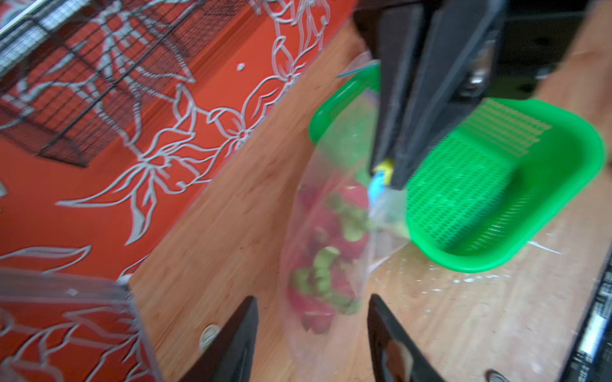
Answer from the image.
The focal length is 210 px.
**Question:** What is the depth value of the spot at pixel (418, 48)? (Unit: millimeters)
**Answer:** Depth: 107 mm.

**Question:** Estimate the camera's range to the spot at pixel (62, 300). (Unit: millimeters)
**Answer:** 439 mm from the camera.

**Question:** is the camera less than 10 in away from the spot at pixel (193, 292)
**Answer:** no

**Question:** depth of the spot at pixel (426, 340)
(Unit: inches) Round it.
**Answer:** I'd estimate 12 in.

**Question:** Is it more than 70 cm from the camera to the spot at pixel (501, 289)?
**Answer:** no

